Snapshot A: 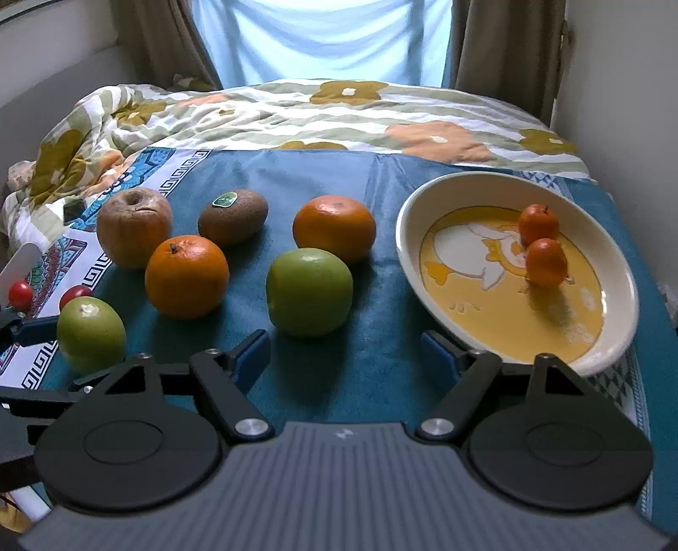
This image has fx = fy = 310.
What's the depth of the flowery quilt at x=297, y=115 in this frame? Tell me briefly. I'd say 98.8cm.
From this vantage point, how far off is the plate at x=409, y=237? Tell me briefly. It's 22.3cm away.
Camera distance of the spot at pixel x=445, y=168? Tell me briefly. Close to 35.2cm.
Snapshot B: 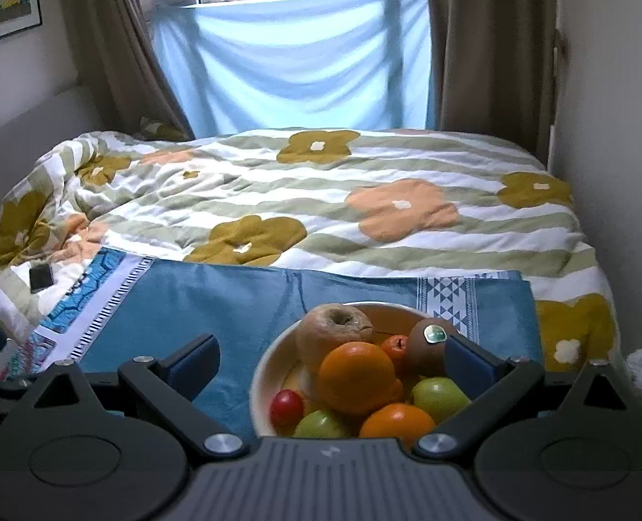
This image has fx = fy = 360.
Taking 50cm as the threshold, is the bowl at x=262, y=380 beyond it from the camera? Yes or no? No
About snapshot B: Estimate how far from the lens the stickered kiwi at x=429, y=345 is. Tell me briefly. That's 30.1cm.
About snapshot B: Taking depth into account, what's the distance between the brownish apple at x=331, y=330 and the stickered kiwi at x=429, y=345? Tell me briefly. My estimate is 8.7cm.
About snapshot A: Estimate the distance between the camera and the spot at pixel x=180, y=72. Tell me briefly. It's 141.8cm away.
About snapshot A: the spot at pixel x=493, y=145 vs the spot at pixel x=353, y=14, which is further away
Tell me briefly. The more distant is the spot at pixel x=353, y=14.
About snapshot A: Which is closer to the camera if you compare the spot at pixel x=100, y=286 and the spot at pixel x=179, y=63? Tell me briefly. The closer one is the spot at pixel x=100, y=286.
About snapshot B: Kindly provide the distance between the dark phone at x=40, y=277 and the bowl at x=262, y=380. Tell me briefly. 96.6cm or so.
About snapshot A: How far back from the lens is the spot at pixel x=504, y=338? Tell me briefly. The camera is 18.4cm from the spot at pixel x=504, y=338.
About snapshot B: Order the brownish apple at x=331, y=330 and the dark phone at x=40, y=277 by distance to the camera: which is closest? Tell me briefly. The brownish apple sits closer.
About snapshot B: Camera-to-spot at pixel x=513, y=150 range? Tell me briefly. I'd estimate 117.6cm.
